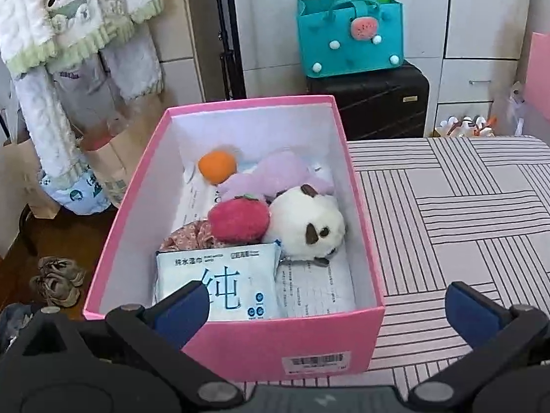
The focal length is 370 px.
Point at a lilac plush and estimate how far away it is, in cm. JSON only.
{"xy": [281, 171], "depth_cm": 39.5}
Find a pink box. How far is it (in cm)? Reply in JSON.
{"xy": [242, 350], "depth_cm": 23.2}
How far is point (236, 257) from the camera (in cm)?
32.3
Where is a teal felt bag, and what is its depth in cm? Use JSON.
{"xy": [355, 32], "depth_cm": 90.9}
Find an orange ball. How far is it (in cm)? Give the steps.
Location: (218, 164)
Opposite edges: (203, 176), (232, 154)
Size in the image = √((232 - 203)² + (176 - 154)²) = 36 px
Physical size ≈ 4.3 cm
Depth = focal length · physical size / size in the image = 370 · 4.3 / 36 = 44.2 cm
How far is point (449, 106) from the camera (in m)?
1.332
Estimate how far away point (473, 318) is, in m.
0.112
